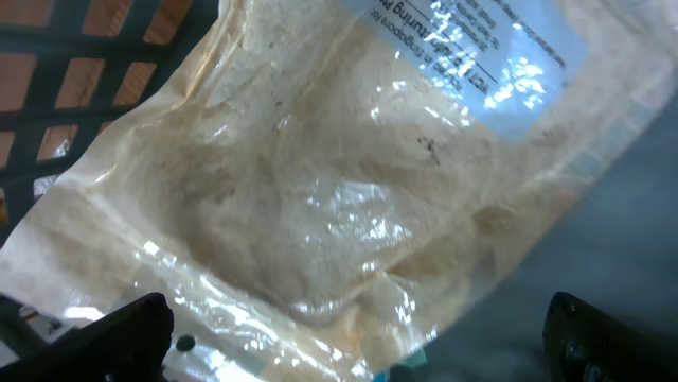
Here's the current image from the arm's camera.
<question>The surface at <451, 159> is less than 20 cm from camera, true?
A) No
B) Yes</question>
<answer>B</answer>
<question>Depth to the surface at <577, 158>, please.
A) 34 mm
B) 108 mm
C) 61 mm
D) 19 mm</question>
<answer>B</answer>
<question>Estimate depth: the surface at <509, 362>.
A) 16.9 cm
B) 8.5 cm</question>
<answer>A</answer>
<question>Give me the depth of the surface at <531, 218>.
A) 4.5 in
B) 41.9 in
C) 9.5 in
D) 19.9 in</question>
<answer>A</answer>
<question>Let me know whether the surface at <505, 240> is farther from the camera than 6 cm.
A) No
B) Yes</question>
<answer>B</answer>
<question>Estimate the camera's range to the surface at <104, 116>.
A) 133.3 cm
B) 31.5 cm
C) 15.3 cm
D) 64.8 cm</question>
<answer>C</answer>
